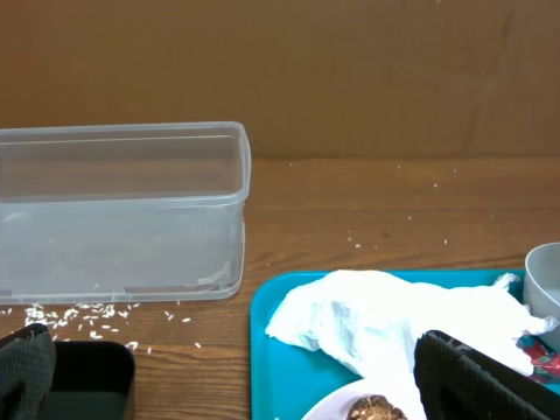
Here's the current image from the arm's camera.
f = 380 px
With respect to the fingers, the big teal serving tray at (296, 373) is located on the right.
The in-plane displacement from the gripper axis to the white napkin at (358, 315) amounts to 8.5 cm to the right and 10.9 cm down.
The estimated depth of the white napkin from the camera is 26.4 cm.
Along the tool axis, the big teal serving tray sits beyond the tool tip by 12.0 cm.
